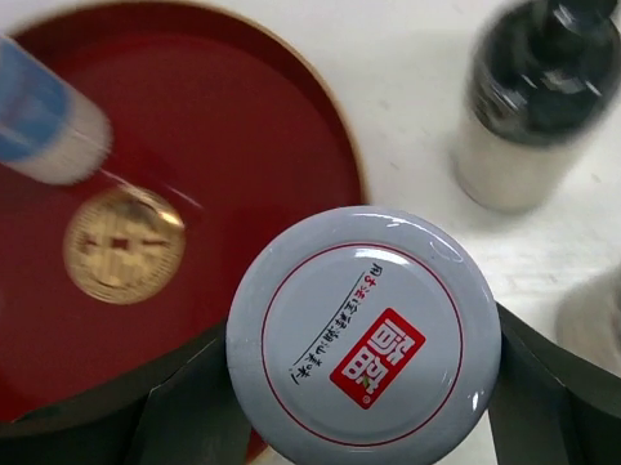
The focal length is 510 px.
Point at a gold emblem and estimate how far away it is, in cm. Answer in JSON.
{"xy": [125, 232], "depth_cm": 30.1}
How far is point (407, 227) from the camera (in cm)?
11.2
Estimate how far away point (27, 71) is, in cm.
24.6
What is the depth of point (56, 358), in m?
0.288
